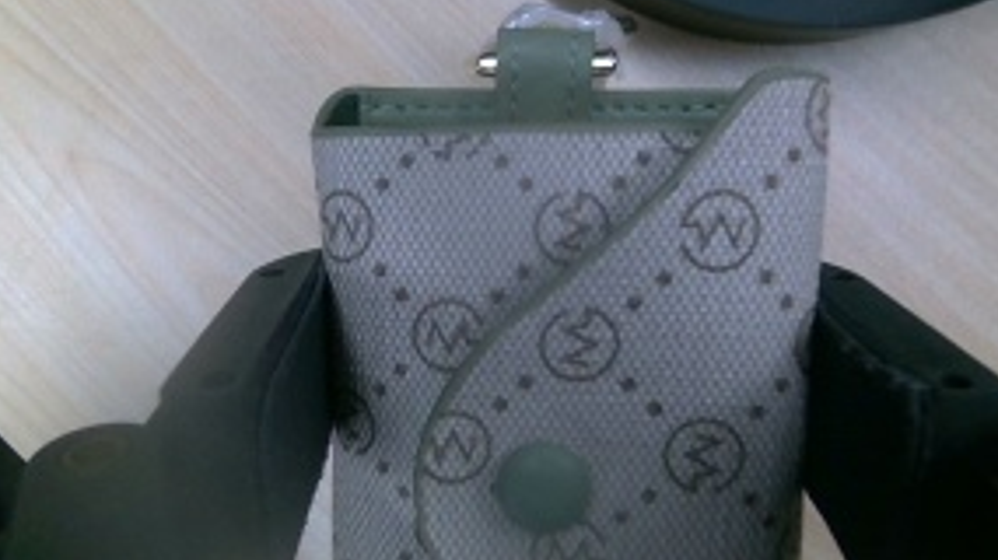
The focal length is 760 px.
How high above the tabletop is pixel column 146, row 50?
approximately 0 mm
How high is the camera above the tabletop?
approximately 169 mm
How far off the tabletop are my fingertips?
approximately 59 mm
